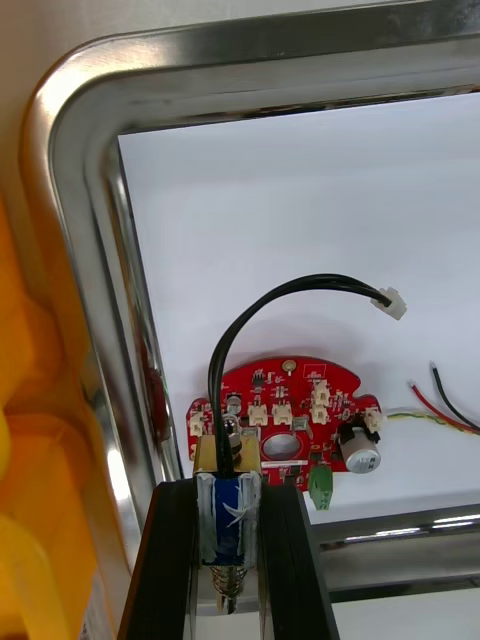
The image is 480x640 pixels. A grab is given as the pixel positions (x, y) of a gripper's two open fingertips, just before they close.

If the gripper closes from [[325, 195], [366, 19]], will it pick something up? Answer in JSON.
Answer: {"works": false, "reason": "misses"}

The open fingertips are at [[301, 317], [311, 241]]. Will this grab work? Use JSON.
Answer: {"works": true}

